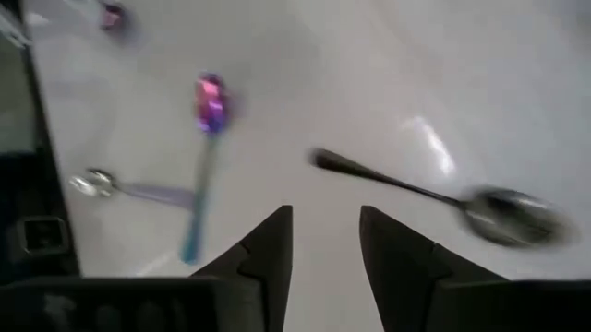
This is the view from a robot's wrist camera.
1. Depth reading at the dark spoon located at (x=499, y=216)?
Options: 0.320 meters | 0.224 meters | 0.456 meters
0.224 meters
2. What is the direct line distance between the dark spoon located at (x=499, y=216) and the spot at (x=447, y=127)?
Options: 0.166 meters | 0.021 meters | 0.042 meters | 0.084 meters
0.084 meters
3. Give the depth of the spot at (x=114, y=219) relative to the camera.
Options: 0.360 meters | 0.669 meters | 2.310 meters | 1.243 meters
0.360 meters
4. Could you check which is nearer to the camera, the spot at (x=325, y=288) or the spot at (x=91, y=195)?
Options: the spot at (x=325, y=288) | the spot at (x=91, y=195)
the spot at (x=325, y=288)
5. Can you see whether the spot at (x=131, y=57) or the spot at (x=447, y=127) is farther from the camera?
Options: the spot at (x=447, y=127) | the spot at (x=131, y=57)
the spot at (x=131, y=57)
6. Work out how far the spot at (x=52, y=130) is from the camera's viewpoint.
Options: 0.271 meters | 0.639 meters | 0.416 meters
0.416 meters
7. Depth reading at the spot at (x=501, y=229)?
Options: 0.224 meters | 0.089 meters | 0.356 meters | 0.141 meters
0.224 meters
